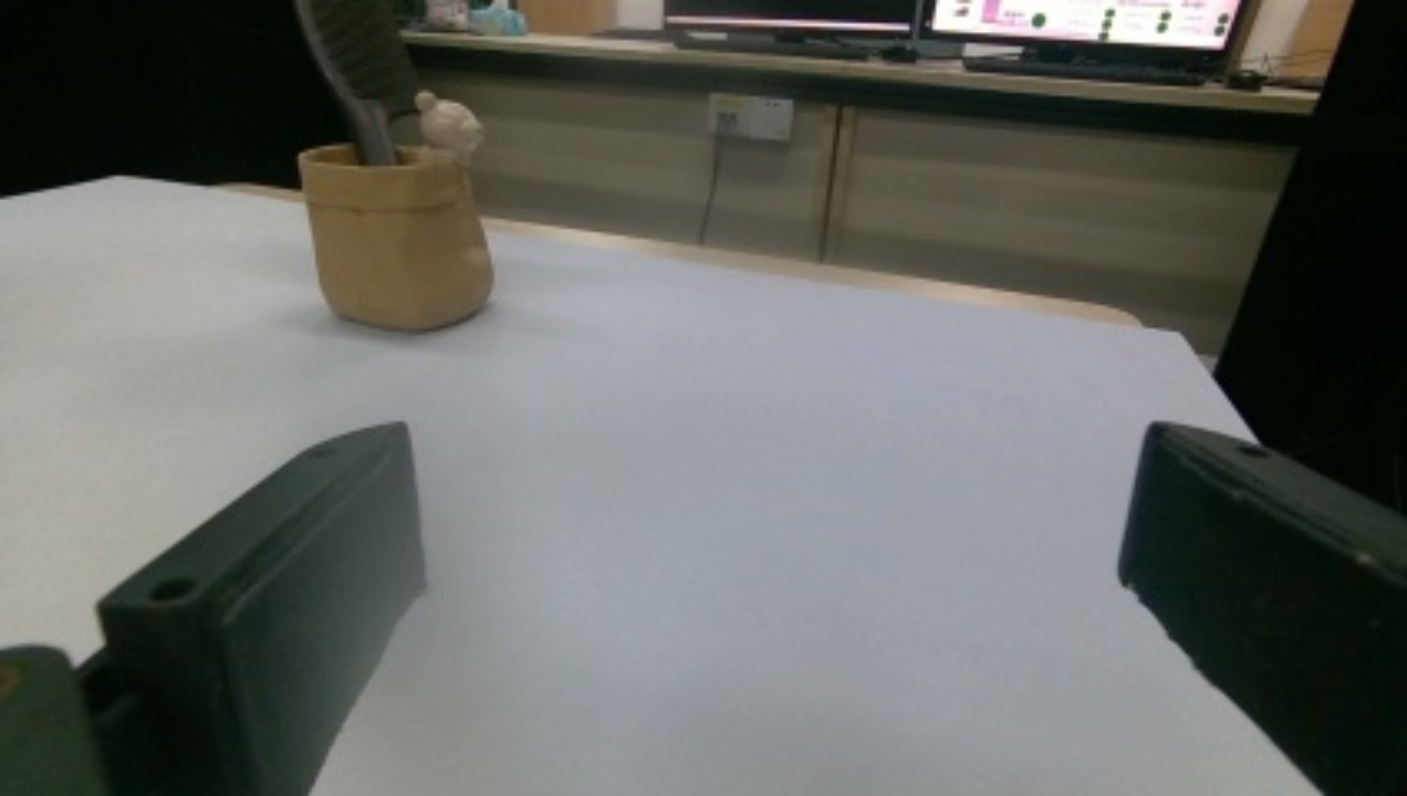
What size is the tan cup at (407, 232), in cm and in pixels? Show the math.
Real span ≈ 7.6 cm
Edge pixels: (317, 249), (480, 219)
Span in the image = √((480 − 317)² + (249 − 219)²) = 166 px
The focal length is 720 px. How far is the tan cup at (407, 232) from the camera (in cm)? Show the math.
Depth = focal length × real span / span in the image = 720 × 7.6 / 166 = 33.0 cm
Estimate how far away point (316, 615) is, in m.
0.066
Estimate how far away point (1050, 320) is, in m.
0.393
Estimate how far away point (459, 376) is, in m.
0.311
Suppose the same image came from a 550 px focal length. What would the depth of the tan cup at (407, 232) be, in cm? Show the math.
Depth = focal length × real span / span in the image = 550 × 7.6 / 166 = 25.2 cm
